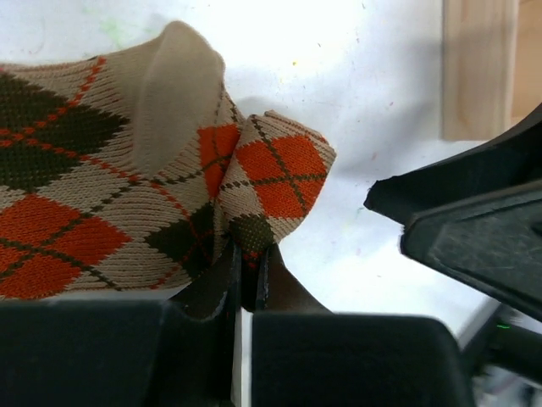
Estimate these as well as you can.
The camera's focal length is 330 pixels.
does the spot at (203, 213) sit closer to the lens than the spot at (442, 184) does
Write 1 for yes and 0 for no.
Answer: 1
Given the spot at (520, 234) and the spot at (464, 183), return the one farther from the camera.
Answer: Probably the spot at (464, 183).
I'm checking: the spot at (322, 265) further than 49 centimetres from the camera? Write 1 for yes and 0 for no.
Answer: 0
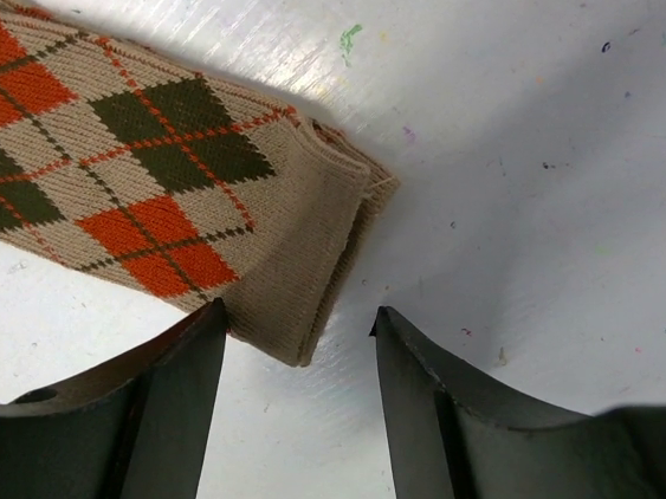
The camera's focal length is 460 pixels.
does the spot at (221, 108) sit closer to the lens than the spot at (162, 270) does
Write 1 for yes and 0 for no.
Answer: 1
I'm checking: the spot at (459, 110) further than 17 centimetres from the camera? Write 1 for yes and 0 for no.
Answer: 0
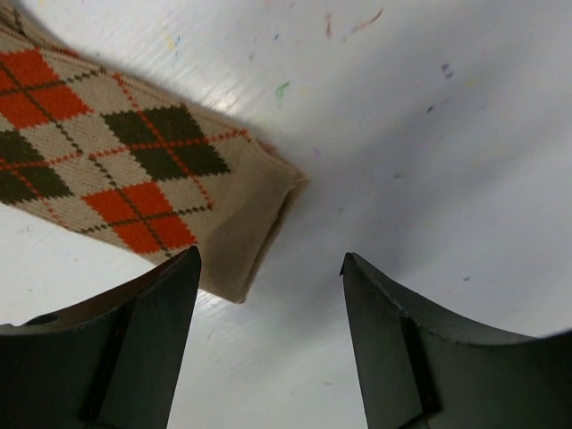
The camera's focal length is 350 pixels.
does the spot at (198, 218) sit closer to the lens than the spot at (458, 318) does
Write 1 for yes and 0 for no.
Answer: 0
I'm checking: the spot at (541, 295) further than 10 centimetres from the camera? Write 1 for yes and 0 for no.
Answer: 1
